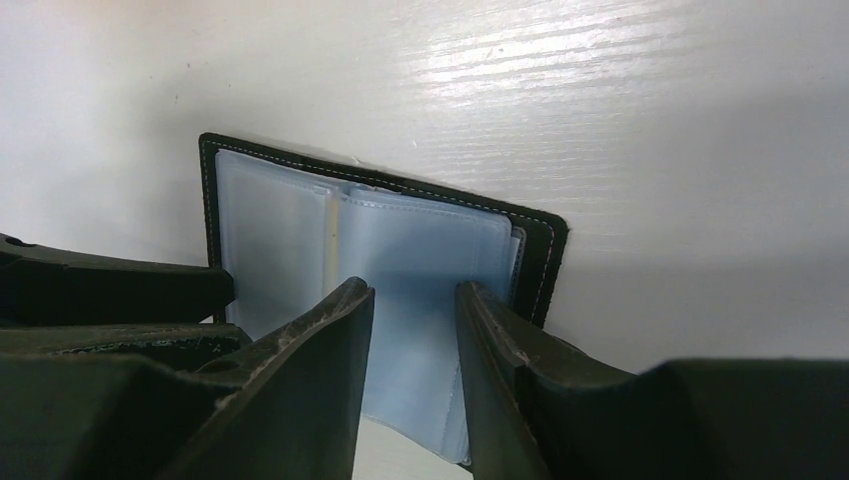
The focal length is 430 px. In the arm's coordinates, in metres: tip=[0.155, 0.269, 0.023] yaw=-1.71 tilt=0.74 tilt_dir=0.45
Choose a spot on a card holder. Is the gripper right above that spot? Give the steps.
Card holder: at (313, 222)
Where the gripper would land: (422, 284)
Offset right in the image ≈ -0.048 m
Offset up in the image ≈ 0.018 m
Image right, in the arm's axes = (cos(yaw), sin(yaw)) = (cos(-1.71), sin(-1.71)) = (-0.139, -0.990)
Image up, in the arm's axes = (-sin(yaw), cos(yaw)) = (0.990, -0.139)
Move = offset right × image right + offset up × image up = -0.048 × (-0.139, -0.990) + 0.018 × (0.990, -0.139) = (0.024, 0.045) m
Target = tip + move = (0.155, 0.269) + (0.024, 0.045) = (0.179, 0.314) m
Distance to move = √(0.024² + 0.045²) = 0.051 m
Lined up (within 0.02 m)? 0.051 ≥ 0.02, so no
